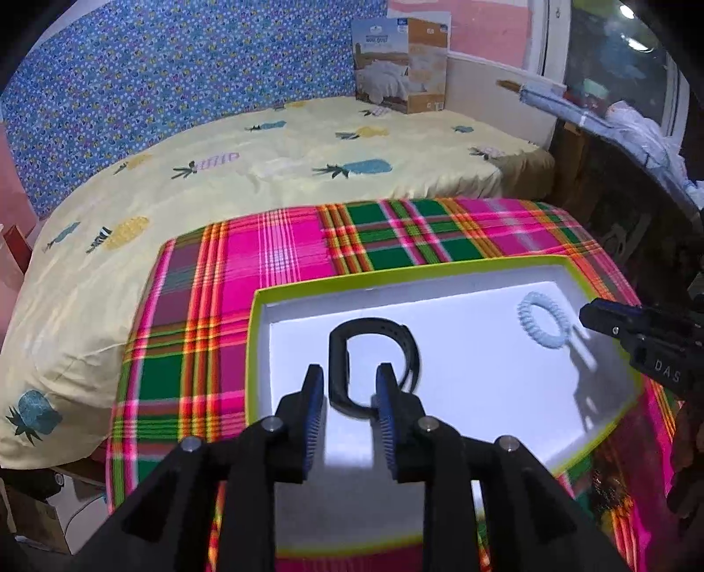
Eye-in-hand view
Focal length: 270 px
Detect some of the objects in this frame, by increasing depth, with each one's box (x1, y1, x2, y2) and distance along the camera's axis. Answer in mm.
1. black fitness band: [328, 318, 420, 419]; 147 mm
2. plaid tablecloth: [108, 198, 677, 572]; 157 mm
3. white tray: [246, 256, 641, 557]; 158 mm
4. light blue hair tie: [518, 291, 571, 349]; 180 mm

